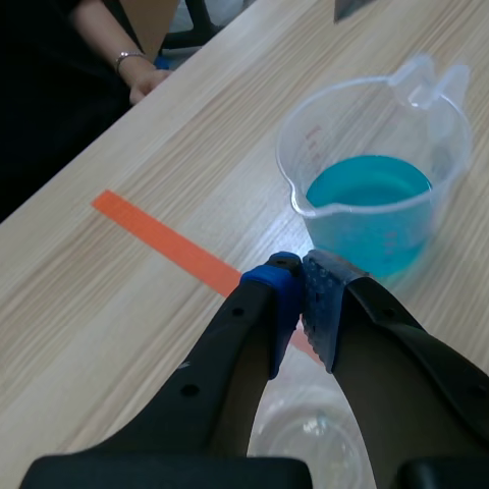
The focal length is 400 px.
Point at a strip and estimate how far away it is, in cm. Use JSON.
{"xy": [175, 247], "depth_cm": 29.8}
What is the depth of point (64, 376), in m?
0.26
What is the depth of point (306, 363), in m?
0.23
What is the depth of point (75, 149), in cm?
53.5
